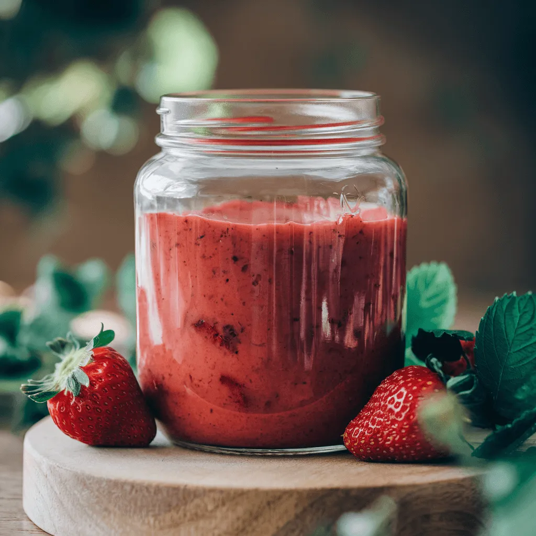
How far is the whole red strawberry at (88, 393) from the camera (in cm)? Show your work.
Edges: (70, 333), (120, 446)
Physical size: about 3.6 cm
Apparent size = sqrt((120 - 70)^2 + (446 - 333)^2) = 124 px
Focal length: about 1500 px
Depth = focal length * physical size / apparent size = 1500 * 3.6 / 124 = 43.5 cm
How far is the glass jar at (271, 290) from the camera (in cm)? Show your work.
Edges: (269, 89), (269, 448)
Physical size: about 10.2 cm
Apparent size = 448 - 89 = 359 px
Depth = focal length * physical size / apparent size = 1500 * 10.2 / 359 = 42.6 cm
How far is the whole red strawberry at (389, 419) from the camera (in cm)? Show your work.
Edges: (349, 451), (446, 451)
Physical size: about 2.6 cm
Apparent size = 446 - 349 = 97 px
Depth = focal length * physical size / apparent size = 1500 * 2.6 / 97 = 40.2 cm
